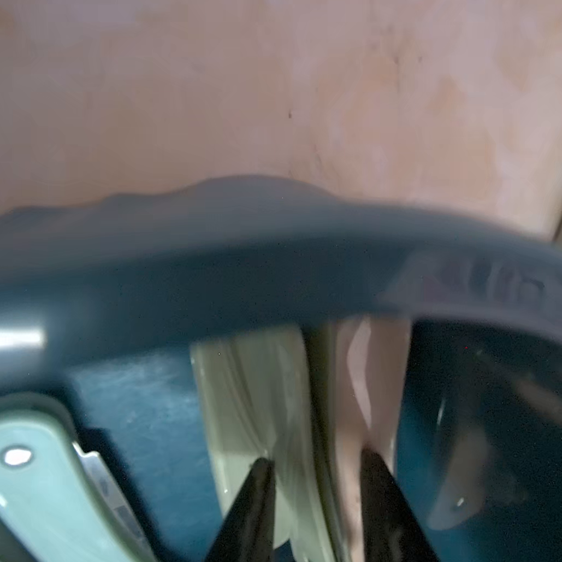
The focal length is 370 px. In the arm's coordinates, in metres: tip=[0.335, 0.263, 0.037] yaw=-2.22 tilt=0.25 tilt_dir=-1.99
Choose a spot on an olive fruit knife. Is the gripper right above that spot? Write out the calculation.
Olive fruit knife: pixel (301, 405)
Going straight down, the gripper lands at: (320, 479)
Offset right in the image: about -0.004 m
Offset up in the image: about 0.021 m
Image right, in the arm's axes = (cos(yaw), sin(yaw)) = (cos(-2.22), sin(-2.22)) = (-0.605, -0.797)
Image up, in the arm's axes = (-sin(yaw), cos(yaw)) = (0.797, -0.605)
Move = offset right * image right + offset up * image up = -0.004 * (-0.605, -0.797) + 0.021 * (0.797, -0.605) = (0.019, -0.010) m
Goal = tip + move = (0.335, 0.263) + (0.019, -0.010) = (0.354, 0.253) m
Length of the move = sqrt(0.019^2 + (-0.010)^2) = 0.021 m
Lined up (within 0.02 m)? 0.021 >= 0.02, so no
